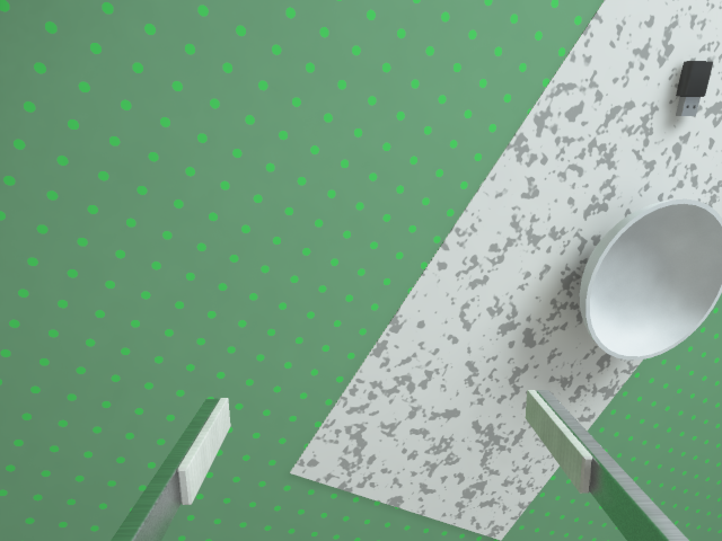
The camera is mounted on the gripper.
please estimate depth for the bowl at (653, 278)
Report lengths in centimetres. 32.8 centimetres
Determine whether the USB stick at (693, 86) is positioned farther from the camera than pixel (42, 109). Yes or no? yes
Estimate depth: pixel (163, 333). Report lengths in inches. 10.1 inches
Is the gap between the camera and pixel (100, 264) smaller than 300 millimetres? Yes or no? yes
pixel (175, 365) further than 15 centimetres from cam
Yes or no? yes
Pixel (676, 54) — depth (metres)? 0.278 metres
